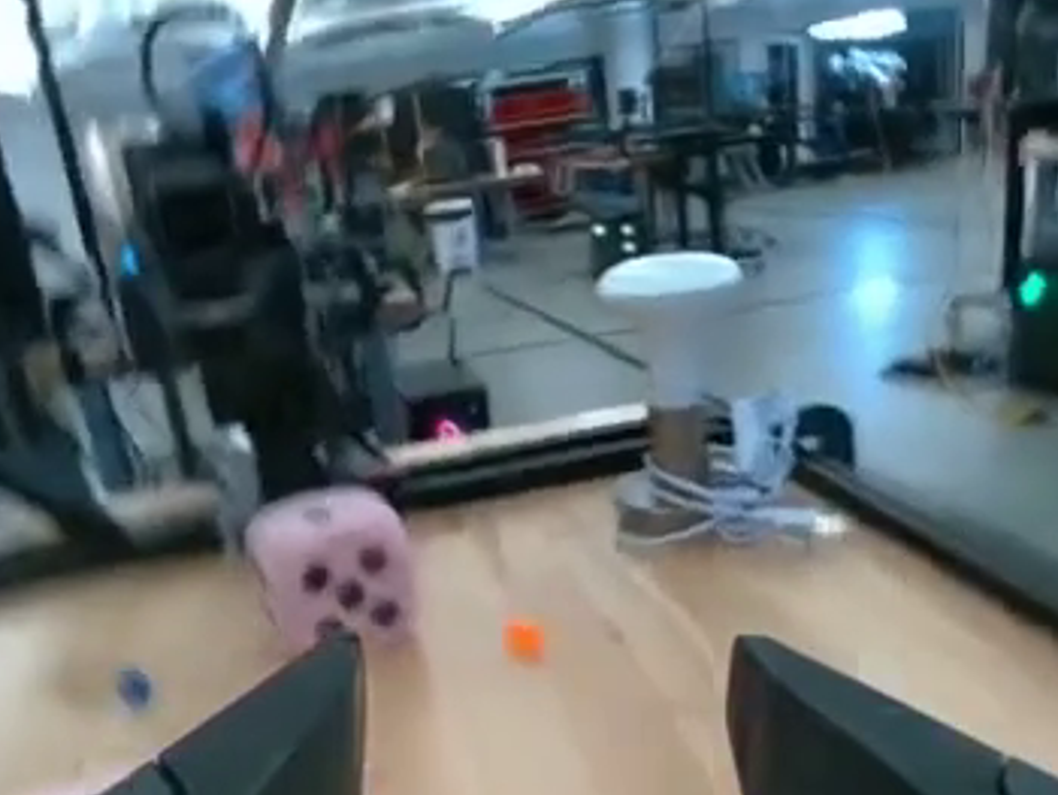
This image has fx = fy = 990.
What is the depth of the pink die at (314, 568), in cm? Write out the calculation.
True size ≈ 8.1 cm
Endpoints: (261, 574), (408, 559)
Apparent size = √((408 − 261)² + (574 − 559)²) = 148 px
Depth = focal length × true size / apparent size = 990 × 8.1 / 148 = 54.2 cm
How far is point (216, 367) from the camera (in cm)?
56.4
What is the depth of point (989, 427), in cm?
330.3
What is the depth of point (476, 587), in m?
0.629
